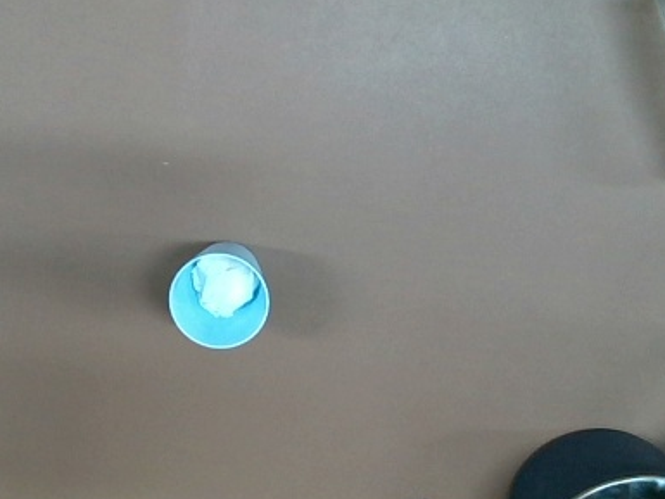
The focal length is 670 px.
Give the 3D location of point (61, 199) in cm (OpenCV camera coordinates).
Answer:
(-23.4, -4.4, 55.5)

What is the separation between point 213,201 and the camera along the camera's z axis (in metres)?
0.56

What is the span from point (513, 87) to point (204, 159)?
256 millimetres

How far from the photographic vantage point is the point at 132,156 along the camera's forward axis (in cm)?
55.0

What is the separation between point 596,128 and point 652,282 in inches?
5.67

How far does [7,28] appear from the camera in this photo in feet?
1.70

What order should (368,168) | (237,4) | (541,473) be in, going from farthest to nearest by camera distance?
(541,473) → (368,168) → (237,4)

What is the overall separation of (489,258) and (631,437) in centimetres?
21.4

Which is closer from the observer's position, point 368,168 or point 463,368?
point 368,168

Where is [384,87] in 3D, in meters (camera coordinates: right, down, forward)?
(0.040, -0.130, 0.550)

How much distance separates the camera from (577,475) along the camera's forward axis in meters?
0.58

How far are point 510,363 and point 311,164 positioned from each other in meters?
0.25

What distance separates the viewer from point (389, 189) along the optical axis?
1.874 feet

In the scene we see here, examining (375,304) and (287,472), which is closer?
(375,304)

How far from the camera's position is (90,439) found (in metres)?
0.61

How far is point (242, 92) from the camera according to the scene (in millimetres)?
544

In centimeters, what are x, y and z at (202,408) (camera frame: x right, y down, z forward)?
(-12.2, 14.9, 61.3)

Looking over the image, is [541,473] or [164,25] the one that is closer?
[164,25]

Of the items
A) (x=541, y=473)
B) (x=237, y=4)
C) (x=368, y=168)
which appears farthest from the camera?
(x=541, y=473)

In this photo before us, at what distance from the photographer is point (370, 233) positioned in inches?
22.83

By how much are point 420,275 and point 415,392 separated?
11.2cm

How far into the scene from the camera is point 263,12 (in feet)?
1.74

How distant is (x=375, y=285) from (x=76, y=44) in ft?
1.05
